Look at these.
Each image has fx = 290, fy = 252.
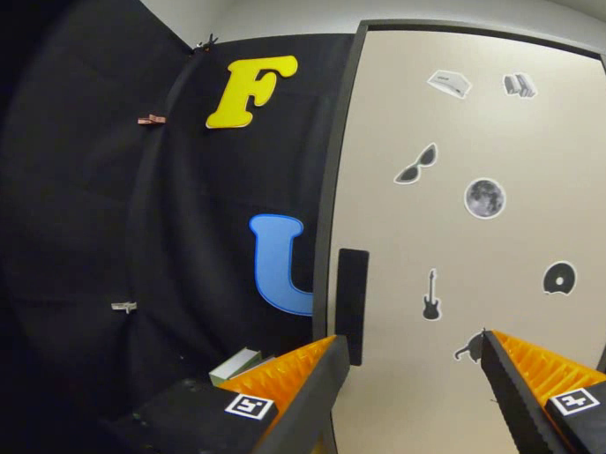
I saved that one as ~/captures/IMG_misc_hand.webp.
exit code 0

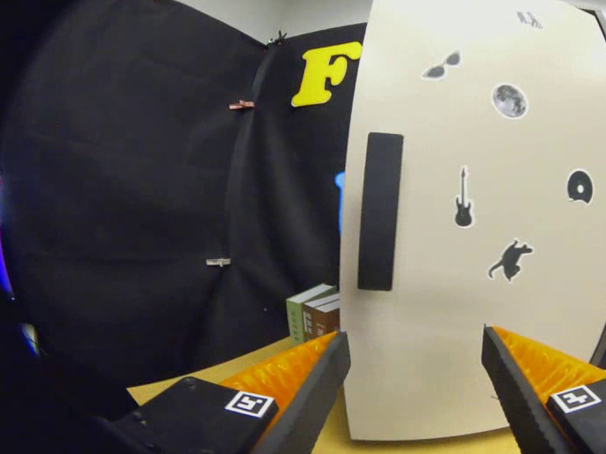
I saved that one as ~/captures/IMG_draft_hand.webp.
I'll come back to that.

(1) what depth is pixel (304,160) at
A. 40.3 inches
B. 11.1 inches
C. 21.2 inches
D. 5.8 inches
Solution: A.
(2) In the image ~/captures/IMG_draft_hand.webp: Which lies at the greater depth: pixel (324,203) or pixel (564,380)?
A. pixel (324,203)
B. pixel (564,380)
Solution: A.
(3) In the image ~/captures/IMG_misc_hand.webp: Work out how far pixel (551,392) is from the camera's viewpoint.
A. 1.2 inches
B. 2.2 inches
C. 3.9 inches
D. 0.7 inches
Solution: B.
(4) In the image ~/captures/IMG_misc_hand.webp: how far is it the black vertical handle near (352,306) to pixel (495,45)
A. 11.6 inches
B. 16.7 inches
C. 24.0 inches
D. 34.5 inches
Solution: B.
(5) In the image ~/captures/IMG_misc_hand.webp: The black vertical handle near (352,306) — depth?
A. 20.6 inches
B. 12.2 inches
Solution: B.
